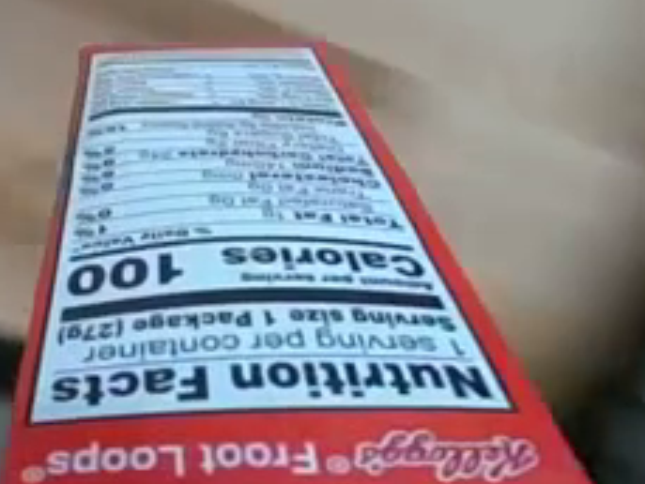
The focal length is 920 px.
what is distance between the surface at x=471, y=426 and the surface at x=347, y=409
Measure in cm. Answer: 1
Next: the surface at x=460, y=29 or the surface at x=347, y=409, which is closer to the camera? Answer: surface at x=347, y=409
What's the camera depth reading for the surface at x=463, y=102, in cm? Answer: 23
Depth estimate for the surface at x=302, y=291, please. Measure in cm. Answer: 8
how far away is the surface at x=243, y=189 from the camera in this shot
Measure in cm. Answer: 10
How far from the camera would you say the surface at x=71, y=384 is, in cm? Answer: 7
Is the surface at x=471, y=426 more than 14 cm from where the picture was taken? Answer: no
